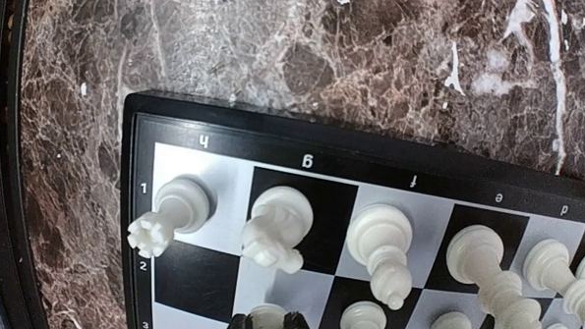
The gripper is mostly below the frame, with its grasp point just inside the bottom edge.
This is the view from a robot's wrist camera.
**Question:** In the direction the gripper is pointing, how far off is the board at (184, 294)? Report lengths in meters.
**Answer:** 0.020 m

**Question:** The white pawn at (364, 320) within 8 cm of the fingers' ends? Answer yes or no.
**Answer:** yes

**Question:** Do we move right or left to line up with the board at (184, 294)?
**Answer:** left

